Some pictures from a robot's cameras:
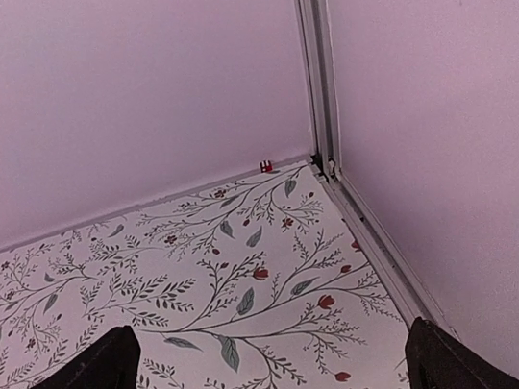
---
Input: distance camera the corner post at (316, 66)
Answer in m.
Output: 0.388 m
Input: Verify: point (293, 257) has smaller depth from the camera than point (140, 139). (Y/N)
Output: Y
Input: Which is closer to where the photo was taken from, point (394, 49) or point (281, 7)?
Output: point (394, 49)
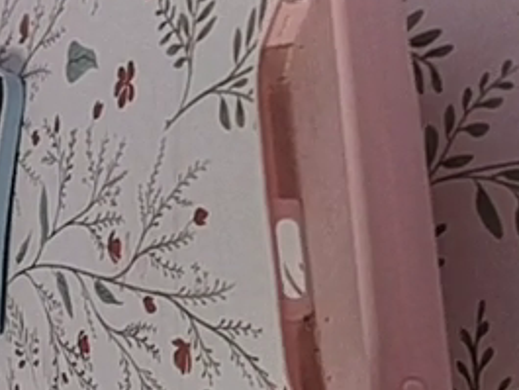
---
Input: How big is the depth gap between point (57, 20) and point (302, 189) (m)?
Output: 0.145 m
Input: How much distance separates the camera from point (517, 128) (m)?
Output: 0.123 m
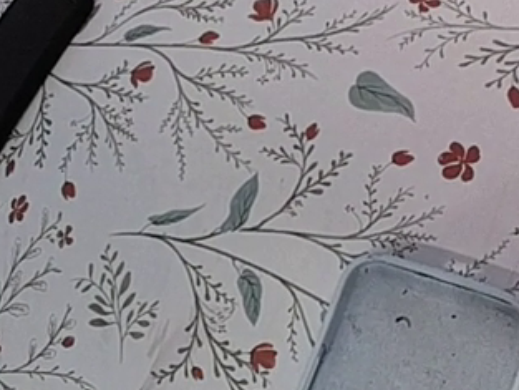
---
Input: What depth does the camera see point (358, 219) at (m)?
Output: 0.224 m
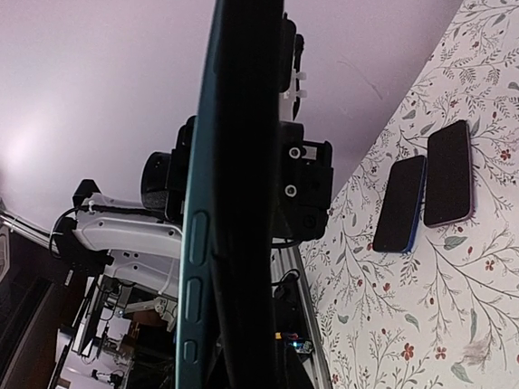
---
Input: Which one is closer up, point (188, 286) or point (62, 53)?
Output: point (188, 286)
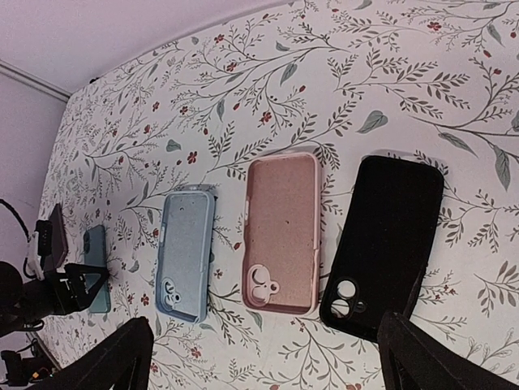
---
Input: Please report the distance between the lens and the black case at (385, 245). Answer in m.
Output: 0.209 m
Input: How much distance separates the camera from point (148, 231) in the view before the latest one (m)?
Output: 0.327 m
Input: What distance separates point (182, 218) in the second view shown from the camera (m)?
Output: 0.212 m
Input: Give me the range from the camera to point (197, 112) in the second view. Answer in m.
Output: 0.207 m
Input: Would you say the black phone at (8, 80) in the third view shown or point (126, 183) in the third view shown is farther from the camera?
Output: the black phone at (8, 80) in the third view shown
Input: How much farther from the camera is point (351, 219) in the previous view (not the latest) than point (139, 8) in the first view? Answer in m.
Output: 0.200 m
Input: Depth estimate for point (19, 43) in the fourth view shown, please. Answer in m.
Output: 0.449 m
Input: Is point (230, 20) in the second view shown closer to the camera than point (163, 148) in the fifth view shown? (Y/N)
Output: Y
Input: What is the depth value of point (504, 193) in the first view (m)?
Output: 0.164 m
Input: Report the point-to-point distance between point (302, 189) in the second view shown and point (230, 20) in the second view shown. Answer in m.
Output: 0.068 m
